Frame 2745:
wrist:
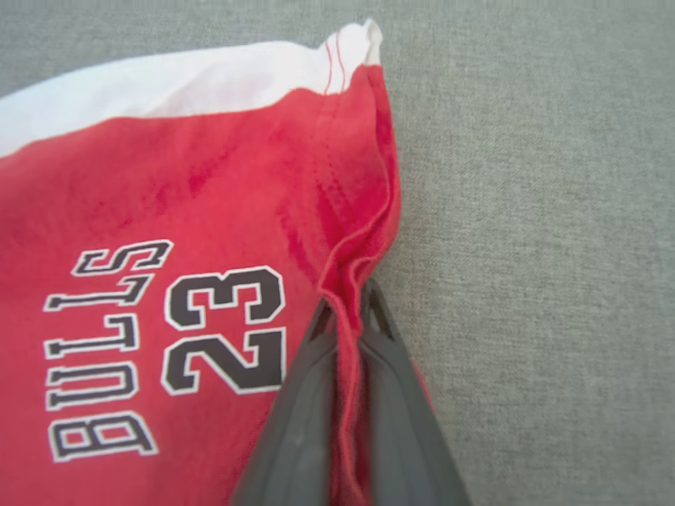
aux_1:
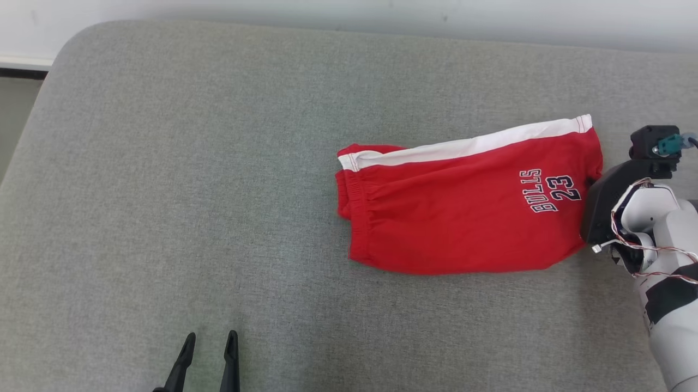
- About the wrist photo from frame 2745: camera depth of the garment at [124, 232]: 11.1 centimeters.
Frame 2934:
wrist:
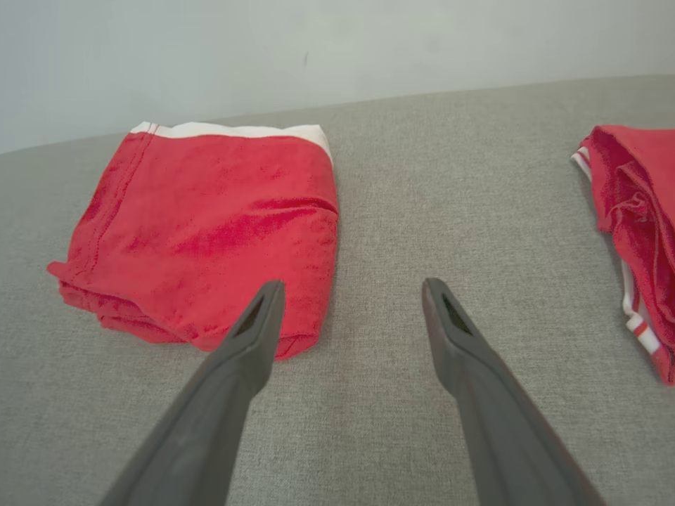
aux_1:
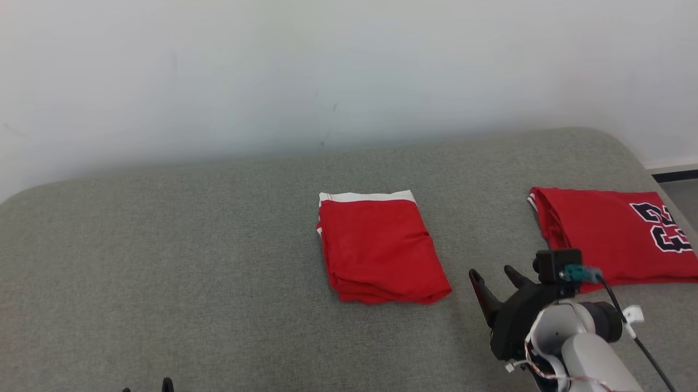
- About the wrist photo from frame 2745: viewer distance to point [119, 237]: 11.0 centimeters.
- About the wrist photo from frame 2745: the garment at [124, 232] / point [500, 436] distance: 12.7 centimeters.
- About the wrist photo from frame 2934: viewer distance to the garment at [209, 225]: 21.8 centimeters.
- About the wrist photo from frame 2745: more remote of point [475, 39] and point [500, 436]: Point [475, 39].
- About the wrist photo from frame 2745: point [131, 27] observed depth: 15.4 centimeters.
